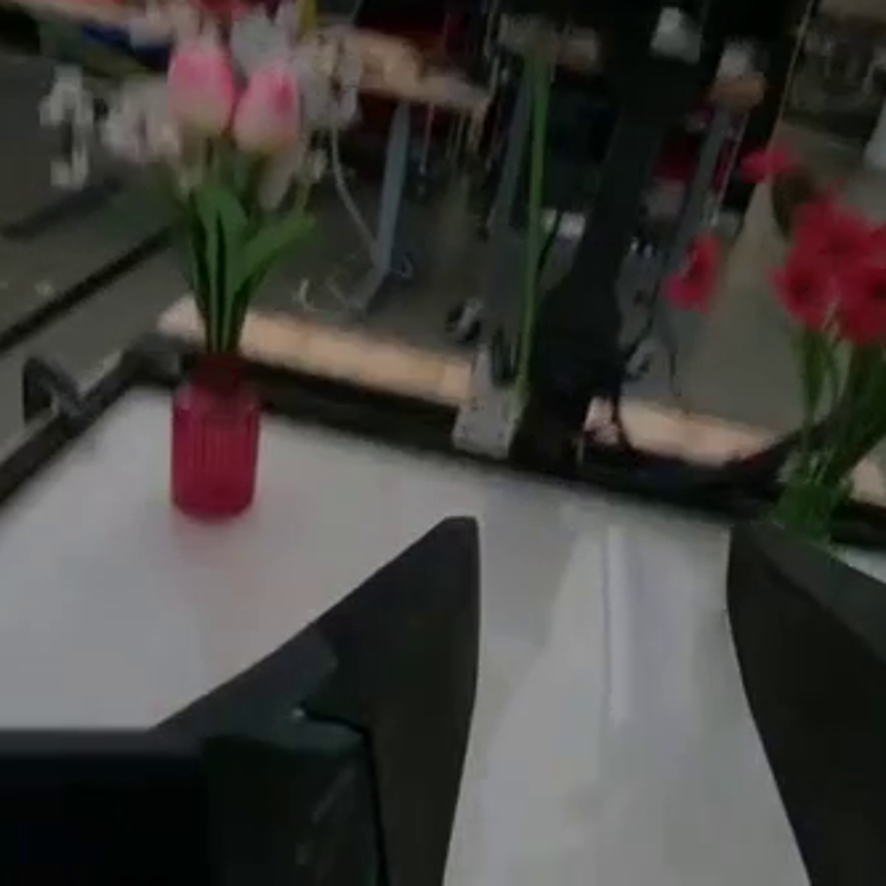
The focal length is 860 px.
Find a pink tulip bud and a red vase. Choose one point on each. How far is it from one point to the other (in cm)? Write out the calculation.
Pink tulip bud: pixel (200, 73), depth ≈ 43.3 cm
Red vase: pixel (219, 411), depth ≈ 58.8 cm
Offset in the image plane ≈ 17.6 cm
Depth offset = 58.8 − 43.3 = 15.5 cm
Distance = √(offset in the image plane² + depth offset²) = √(17.6² + 15.5²) = 23.5 cm
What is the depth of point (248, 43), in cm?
46.2
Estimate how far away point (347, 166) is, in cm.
350.9
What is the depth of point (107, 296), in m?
2.652
